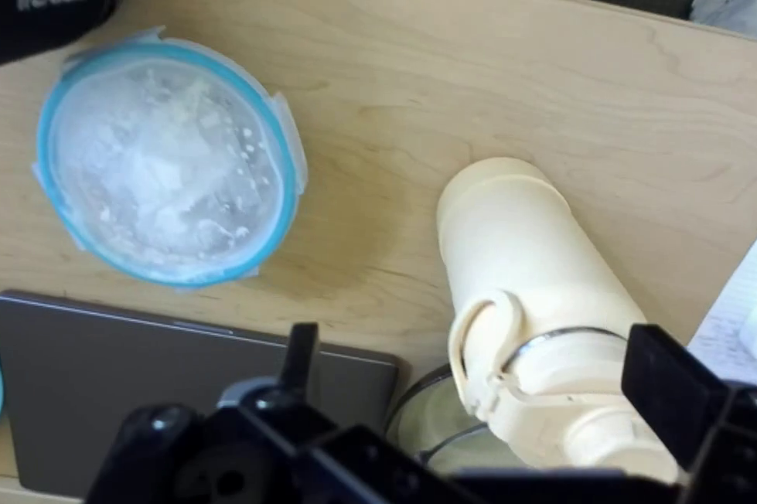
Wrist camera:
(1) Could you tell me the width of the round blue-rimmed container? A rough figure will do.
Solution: 0.16 metres
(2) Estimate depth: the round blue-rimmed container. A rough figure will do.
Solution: 0.36 metres
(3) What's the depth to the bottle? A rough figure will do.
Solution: 0.31 metres
